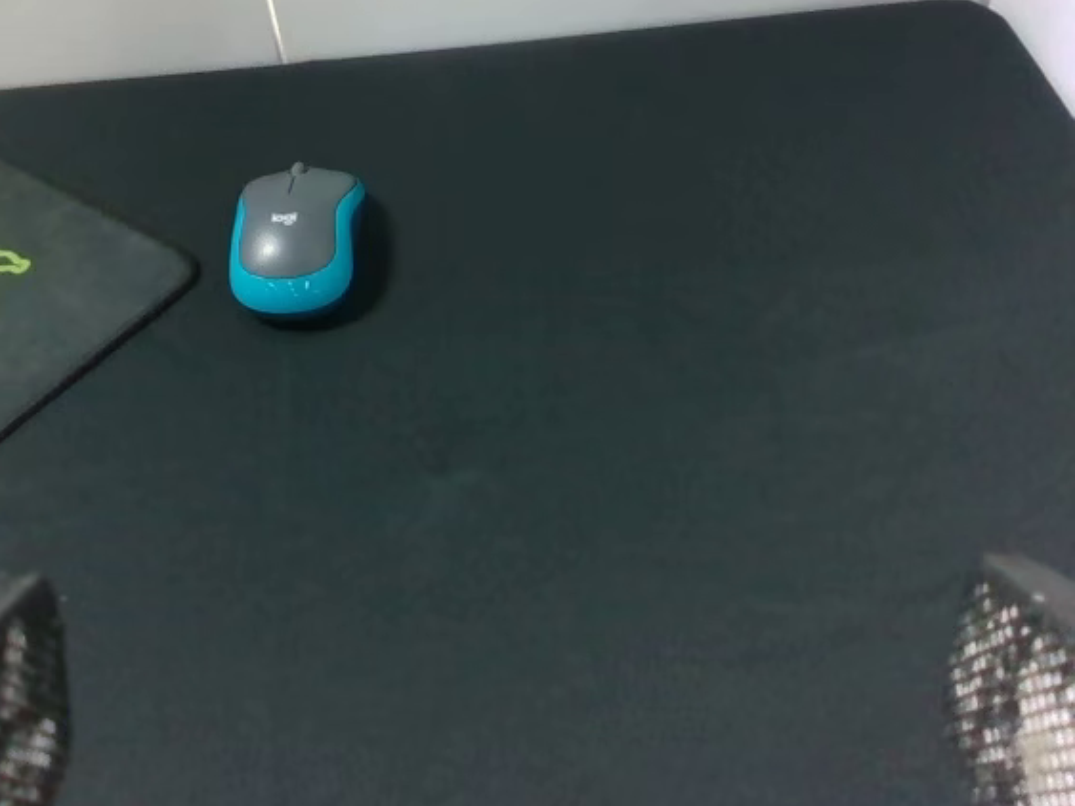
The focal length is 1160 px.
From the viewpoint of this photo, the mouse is 50.2 centimeters away.
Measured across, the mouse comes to 5.4 centimeters.
